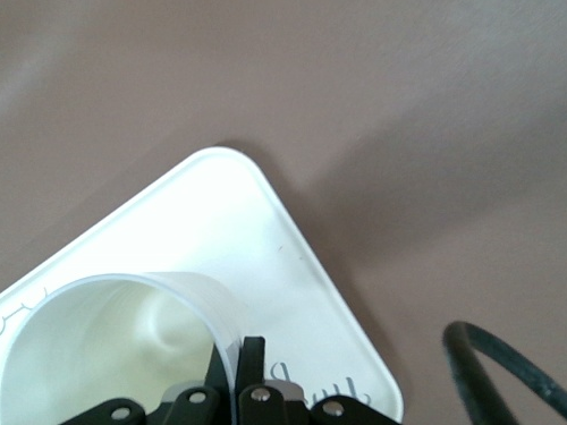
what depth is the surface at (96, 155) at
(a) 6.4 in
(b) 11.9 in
b
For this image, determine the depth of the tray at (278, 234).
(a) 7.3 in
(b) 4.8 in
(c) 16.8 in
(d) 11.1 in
d
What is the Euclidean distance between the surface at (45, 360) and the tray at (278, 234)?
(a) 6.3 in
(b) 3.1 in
a
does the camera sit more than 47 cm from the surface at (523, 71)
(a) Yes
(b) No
b
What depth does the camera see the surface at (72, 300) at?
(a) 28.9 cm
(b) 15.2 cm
b
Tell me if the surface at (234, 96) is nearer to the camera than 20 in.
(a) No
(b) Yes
b
